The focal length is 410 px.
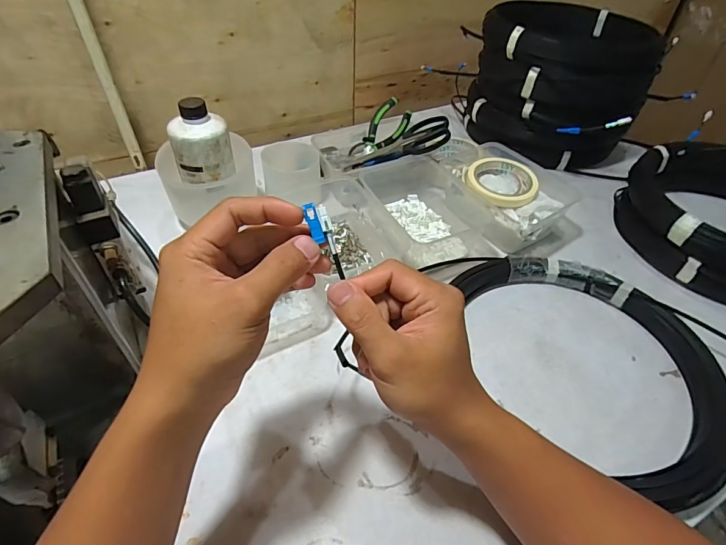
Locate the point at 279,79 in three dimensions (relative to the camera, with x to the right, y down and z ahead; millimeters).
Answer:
(-166, -382, 821)

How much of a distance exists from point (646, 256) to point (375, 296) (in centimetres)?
47.0

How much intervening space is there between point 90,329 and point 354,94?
75.8 cm

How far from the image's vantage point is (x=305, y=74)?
83.9 cm

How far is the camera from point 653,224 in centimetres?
54.0

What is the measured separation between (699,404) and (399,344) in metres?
0.352

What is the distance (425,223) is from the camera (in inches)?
23.57

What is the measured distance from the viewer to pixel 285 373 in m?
0.437

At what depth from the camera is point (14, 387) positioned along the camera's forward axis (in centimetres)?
32.4

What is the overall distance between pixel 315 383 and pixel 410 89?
0.781m

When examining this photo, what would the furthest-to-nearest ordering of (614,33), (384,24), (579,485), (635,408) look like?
(384,24), (614,33), (635,408), (579,485)

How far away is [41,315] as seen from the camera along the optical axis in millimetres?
302

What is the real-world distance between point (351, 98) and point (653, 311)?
715 mm

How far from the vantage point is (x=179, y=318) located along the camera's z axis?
21.6cm

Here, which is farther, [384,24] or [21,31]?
[384,24]

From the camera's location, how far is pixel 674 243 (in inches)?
20.32

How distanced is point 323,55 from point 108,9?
369 millimetres

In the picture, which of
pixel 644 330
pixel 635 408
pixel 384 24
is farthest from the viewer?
pixel 384 24

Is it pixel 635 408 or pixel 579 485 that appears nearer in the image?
pixel 579 485

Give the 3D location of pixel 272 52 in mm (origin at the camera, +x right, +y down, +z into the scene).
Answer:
(-171, -414, 780)

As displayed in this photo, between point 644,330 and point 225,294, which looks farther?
point 644,330

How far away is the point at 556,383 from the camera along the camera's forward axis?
0.432m

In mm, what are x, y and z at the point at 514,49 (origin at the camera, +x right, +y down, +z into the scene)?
(229, -337, 627)
